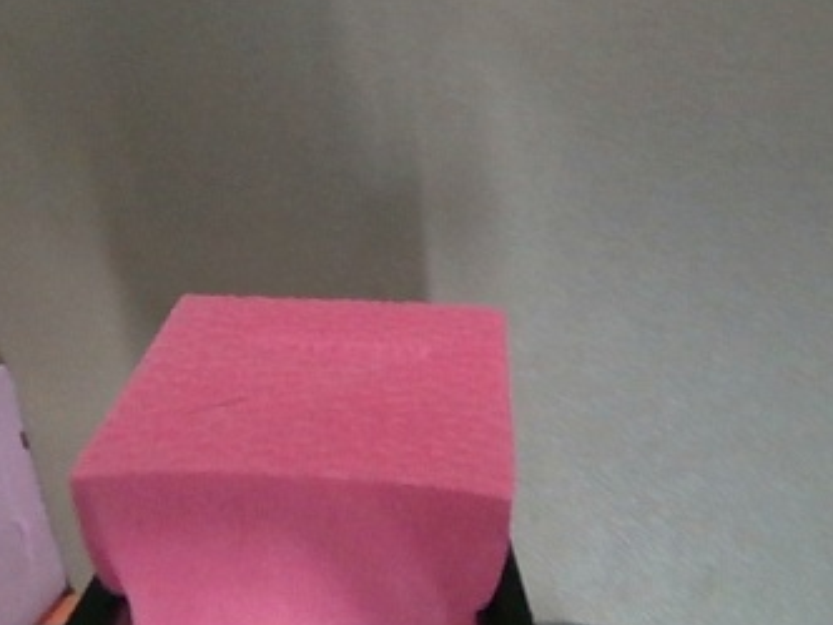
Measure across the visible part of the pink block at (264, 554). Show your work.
Real size ≈ 5.4 cm
Edges: (91, 554), (503, 554)
Size in the image = 503 − 91 = 412 px
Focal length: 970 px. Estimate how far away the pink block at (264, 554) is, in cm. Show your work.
Depth = focal length × real size ÷ size in the image = 970 × 5.4 ÷ 412 = 12.7 cm
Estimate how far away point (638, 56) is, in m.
0.225
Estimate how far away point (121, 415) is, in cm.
13.6
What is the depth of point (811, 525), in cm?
23.0
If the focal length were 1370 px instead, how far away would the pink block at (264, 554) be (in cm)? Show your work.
Depth = focal length × real size ÷ size in the image = 1370 × 5.4 ÷ 412 = 18.0 cm
